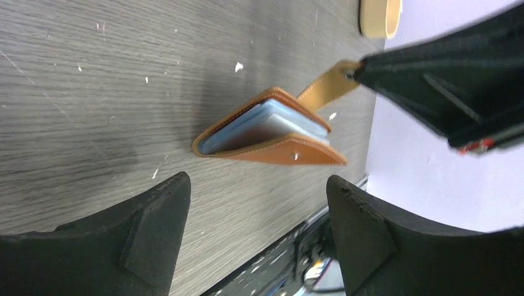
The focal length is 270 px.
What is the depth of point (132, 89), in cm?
14.7
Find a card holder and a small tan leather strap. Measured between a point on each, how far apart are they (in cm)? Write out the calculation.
Card holder: at (293, 149), depth: about 17.4 cm
Small tan leather strap: at (332, 86), depth: about 18.1 cm
Difference in the image plane: about 5.1 cm
Depth difference = 18.1 - 17.4 = 0.7 cm
Distance = sqrt(difference in the image plane^2 + depth difference^2) = sqrt(5.1^2 + 0.7^2) = 5.1 cm
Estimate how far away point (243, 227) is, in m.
0.261
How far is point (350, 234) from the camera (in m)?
0.110
